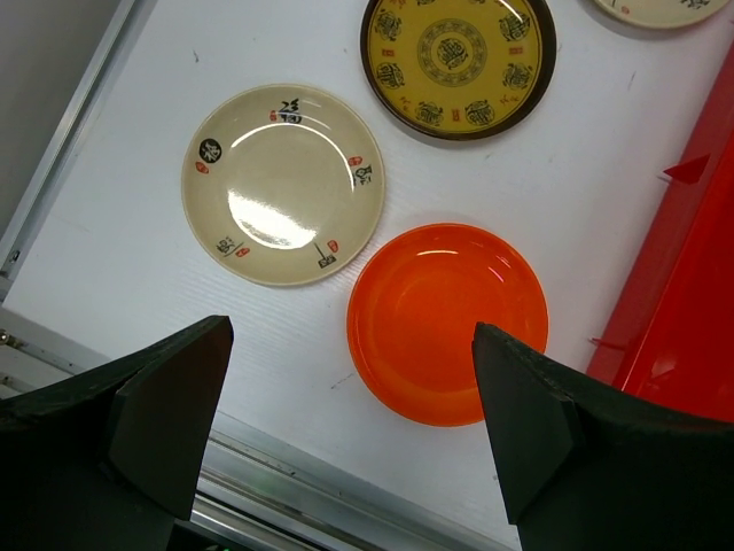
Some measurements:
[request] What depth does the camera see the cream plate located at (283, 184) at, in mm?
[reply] 346 mm
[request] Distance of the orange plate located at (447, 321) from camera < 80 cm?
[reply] yes
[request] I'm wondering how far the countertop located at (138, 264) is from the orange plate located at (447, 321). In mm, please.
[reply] 243 mm
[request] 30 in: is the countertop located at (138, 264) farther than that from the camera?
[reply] no
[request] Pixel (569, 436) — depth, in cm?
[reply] 7.8 cm
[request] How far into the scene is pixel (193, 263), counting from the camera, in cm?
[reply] 34.7 cm
